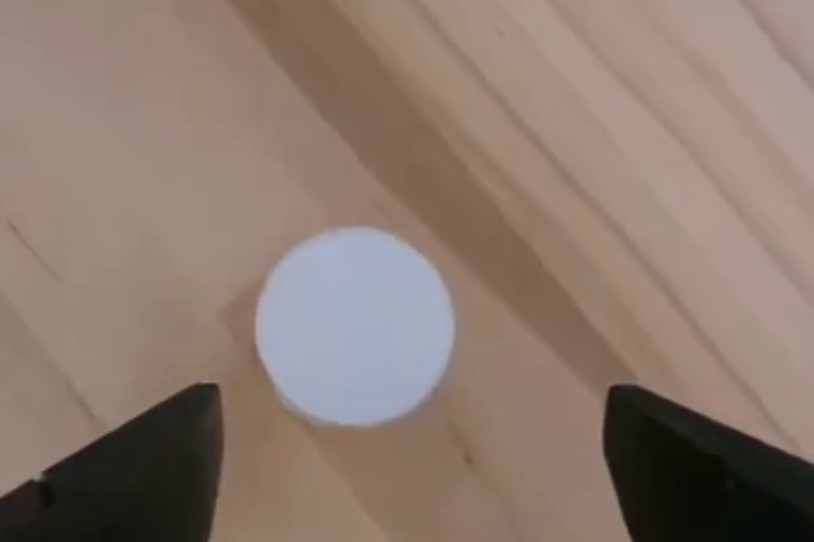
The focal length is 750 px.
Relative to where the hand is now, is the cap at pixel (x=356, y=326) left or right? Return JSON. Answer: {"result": "left"}
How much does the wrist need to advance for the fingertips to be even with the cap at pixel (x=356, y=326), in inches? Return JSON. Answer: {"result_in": 2.4}
